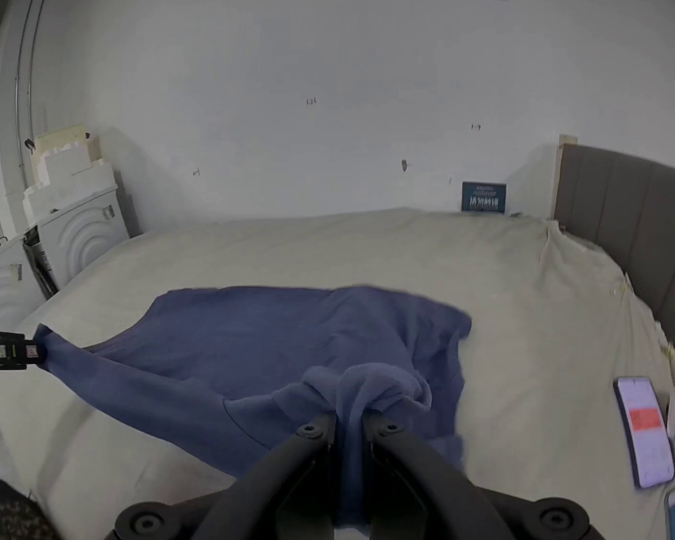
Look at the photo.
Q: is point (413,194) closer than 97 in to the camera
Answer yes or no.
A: Yes
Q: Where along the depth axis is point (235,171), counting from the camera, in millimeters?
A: 1155 mm
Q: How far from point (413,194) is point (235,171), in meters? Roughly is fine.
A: 0.79 m
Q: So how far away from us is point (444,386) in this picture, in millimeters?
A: 284 mm
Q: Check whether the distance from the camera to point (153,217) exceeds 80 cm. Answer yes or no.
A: Yes
